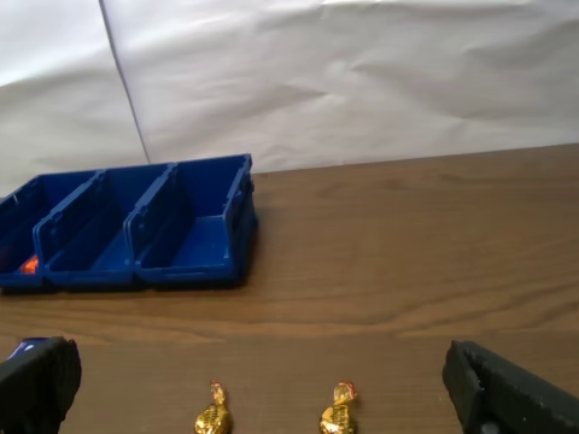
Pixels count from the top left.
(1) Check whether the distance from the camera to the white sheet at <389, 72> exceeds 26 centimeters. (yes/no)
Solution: Yes.
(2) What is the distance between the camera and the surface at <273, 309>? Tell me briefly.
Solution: Somewhere near 35.7 centimeters.
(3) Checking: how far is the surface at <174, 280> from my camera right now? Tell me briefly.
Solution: I'd say 37.5 centimeters.
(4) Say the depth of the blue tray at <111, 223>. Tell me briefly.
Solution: Roughly 48.7 centimeters from the viewpoint.
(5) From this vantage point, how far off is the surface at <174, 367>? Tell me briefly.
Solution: The surface at <174, 367> sits about 31.0 centimeters away.
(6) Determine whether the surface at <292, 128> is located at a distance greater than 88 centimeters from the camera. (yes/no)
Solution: No.
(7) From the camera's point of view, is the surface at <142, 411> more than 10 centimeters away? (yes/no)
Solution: Yes.
